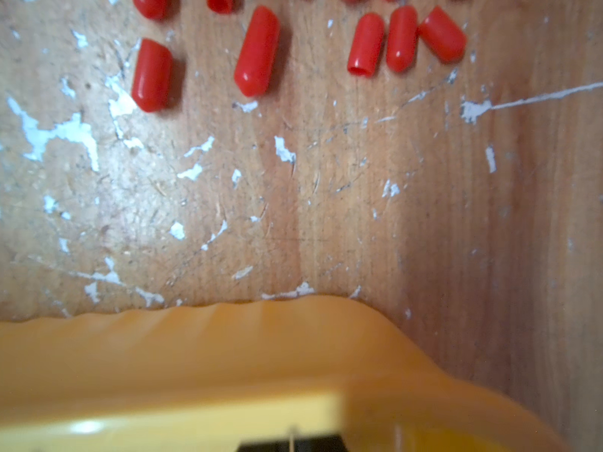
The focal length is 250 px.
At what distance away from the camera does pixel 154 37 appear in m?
0.089

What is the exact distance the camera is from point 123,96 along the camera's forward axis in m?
0.090

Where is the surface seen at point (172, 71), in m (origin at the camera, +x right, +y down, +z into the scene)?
(-0.047, -0.052, 0.091)

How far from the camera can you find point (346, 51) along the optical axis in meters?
0.095

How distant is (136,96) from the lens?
0.272 feet

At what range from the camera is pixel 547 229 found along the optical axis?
0.362 ft

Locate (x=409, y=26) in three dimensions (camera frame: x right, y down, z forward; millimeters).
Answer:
(39, -67, 90)

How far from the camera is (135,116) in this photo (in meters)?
0.091

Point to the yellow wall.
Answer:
(217, 353)

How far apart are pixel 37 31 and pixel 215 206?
0.081m

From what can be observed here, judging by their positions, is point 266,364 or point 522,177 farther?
point 522,177

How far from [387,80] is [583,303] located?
0.128m

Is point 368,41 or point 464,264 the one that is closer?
point 368,41

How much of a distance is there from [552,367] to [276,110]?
162 mm

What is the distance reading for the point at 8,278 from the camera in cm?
9.5

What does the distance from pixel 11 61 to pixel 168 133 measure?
56 millimetres

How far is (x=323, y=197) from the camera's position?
0.101 metres

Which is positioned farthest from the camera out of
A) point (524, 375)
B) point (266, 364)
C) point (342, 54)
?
point (524, 375)
